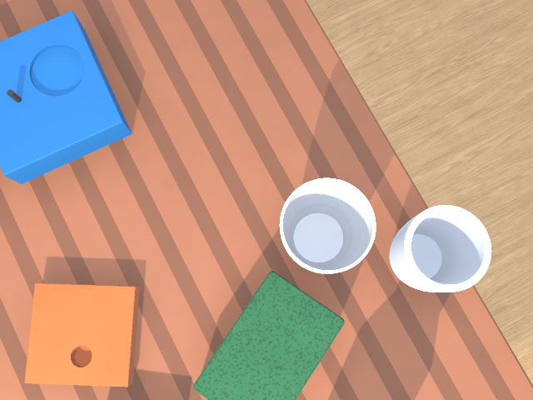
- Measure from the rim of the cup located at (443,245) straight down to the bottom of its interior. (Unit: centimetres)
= 7.5
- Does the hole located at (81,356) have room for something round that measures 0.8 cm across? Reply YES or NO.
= YES.
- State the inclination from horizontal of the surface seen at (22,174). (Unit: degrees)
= 90
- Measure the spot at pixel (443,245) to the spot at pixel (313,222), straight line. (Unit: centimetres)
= 10.1
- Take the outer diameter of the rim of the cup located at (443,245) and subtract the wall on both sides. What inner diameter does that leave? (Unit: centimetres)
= 4.8
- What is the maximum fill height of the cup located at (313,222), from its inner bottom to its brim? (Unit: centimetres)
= 7.2
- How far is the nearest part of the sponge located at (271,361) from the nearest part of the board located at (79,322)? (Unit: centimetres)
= 5.0
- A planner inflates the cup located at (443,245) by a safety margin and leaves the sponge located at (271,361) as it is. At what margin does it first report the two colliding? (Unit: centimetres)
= 5.1
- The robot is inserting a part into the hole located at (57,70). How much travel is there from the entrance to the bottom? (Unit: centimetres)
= 0.4
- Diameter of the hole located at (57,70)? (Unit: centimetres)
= 4.2
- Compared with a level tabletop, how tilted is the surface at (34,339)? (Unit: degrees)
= 0
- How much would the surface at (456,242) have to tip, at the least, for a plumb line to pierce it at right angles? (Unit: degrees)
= 85
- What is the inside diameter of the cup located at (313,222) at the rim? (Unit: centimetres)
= 5.9
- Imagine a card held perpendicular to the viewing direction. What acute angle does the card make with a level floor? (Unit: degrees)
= 10
